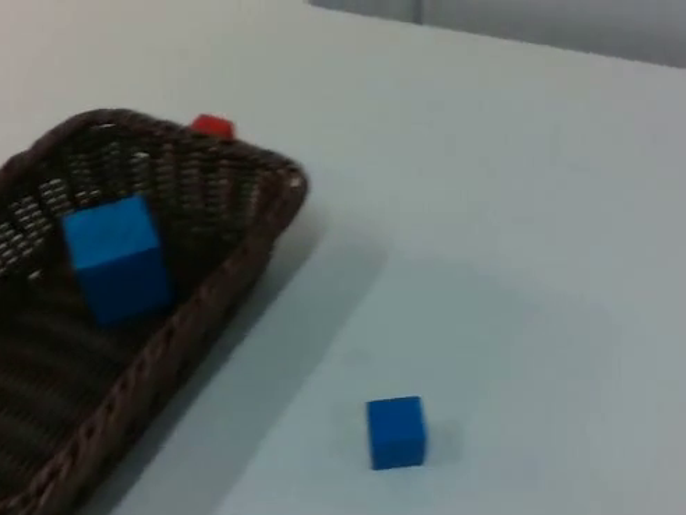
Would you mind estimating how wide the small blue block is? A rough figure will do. 29 millimeters
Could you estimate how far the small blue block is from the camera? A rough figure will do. 440 millimeters
